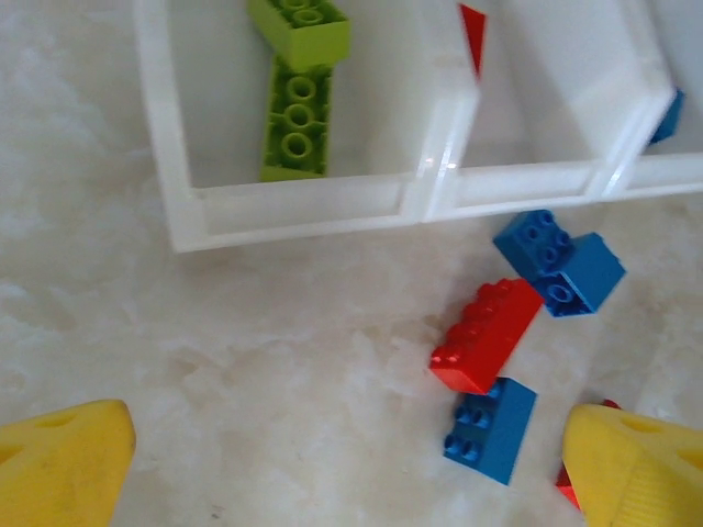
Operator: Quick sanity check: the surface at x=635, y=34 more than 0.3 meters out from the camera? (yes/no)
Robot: No.
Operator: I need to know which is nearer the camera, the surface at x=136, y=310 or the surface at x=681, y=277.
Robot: The surface at x=136, y=310 is closest.
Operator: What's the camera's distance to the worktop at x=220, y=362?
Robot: Maybe 0.207 meters.
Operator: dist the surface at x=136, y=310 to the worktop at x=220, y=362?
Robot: approx 0.046 meters
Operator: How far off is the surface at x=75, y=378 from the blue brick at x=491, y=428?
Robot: Straight line: 0.193 meters.
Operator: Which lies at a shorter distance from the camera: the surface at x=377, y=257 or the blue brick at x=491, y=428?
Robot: That's the blue brick at x=491, y=428.
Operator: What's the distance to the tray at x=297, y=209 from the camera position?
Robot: Somewhere near 0.191 meters.
